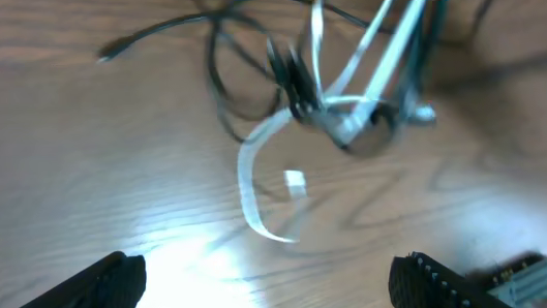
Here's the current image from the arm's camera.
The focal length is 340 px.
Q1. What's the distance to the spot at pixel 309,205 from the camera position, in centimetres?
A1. 39.3

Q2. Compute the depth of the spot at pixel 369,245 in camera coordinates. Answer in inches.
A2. 17.0

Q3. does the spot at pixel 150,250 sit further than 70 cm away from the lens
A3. No.

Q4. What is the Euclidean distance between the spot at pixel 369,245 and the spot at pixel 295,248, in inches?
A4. 4.2

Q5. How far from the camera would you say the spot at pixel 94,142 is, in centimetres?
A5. 30.1

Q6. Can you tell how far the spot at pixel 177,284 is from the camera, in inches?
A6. 13.5

